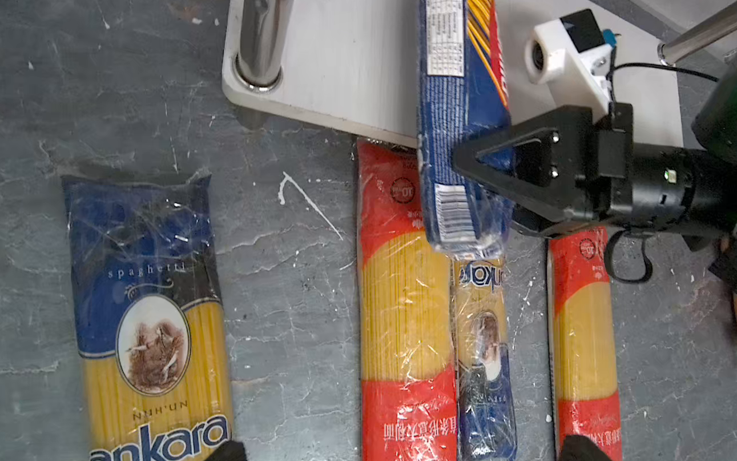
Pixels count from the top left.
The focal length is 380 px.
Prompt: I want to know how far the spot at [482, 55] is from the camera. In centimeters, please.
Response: It's roughly 26 centimeters from the lens.

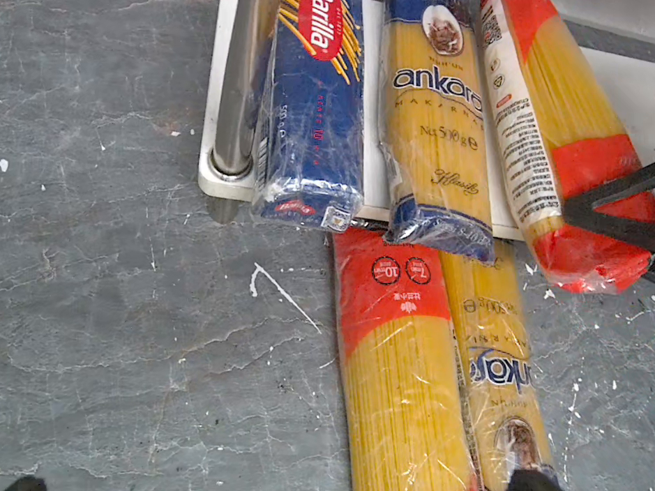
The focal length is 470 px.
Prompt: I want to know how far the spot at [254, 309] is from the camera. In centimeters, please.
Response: It's roughly 34 centimeters from the lens.

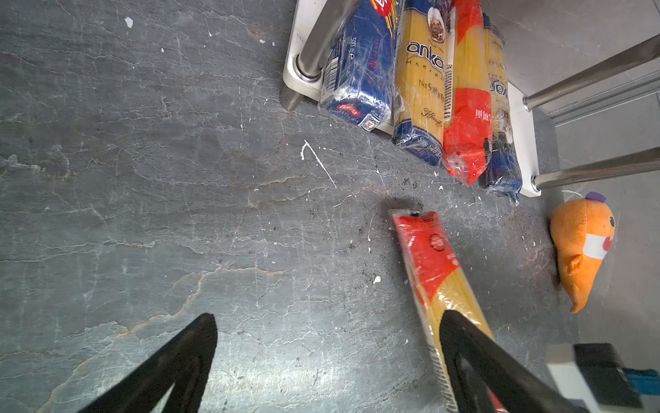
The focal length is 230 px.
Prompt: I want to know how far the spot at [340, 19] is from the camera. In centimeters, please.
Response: It's roughly 17 centimeters from the lens.

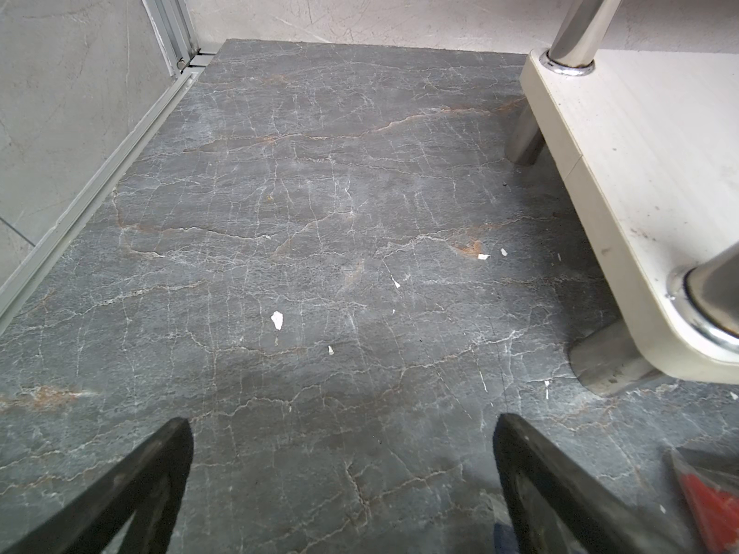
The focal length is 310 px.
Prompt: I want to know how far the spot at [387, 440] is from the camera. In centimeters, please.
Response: It's roughly 14 centimeters from the lens.

